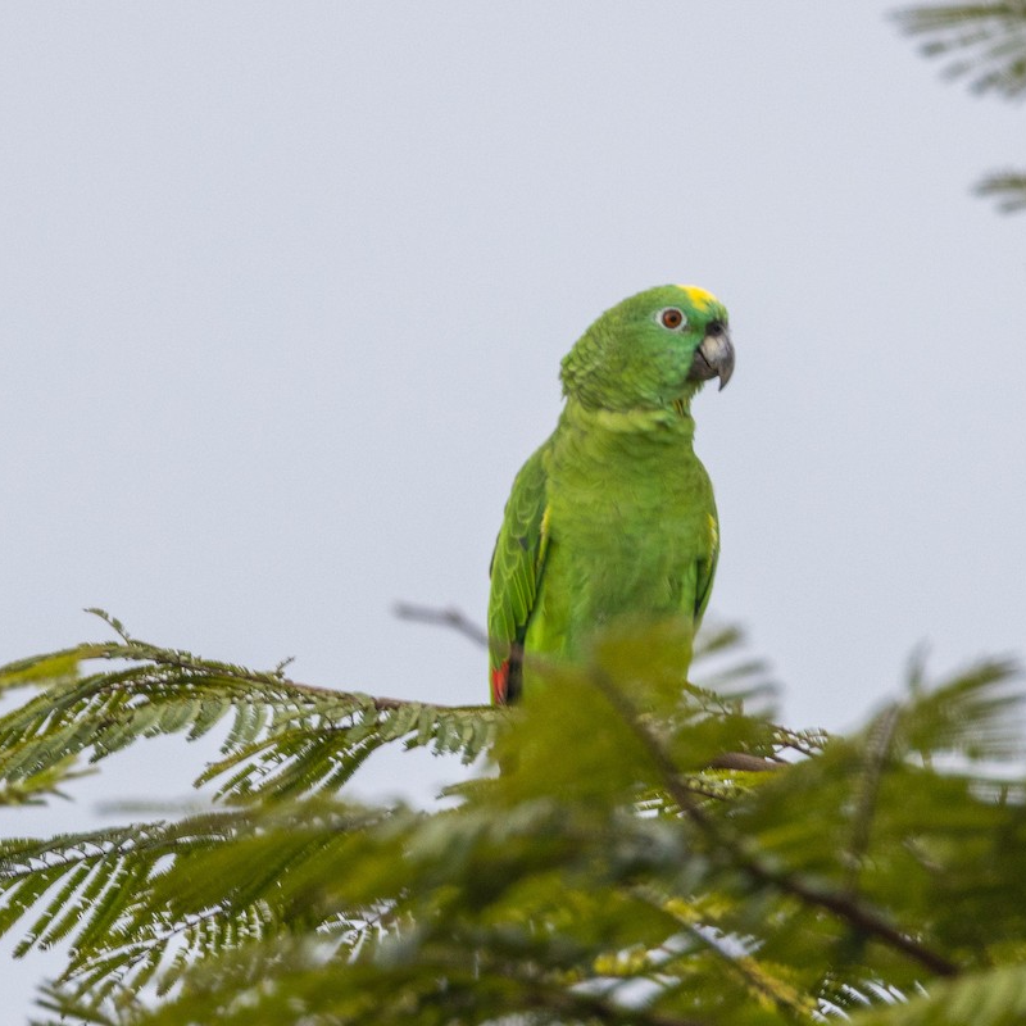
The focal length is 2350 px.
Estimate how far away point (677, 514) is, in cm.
113.5
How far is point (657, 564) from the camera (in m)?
1.124
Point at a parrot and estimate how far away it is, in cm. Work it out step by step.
Position in the image: (614, 491)
Opposite edges: (509, 703), (691, 285)
Span in pixels = sqrt((691 - 509)**2 + (703 - 285)**2) = 456 px
Actual span ~ 22.0 cm
Distance from the camera = focal length * actual span / span in pixels = 2350 * 22.0 / 456 = 113.4 cm
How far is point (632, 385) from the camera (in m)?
1.166
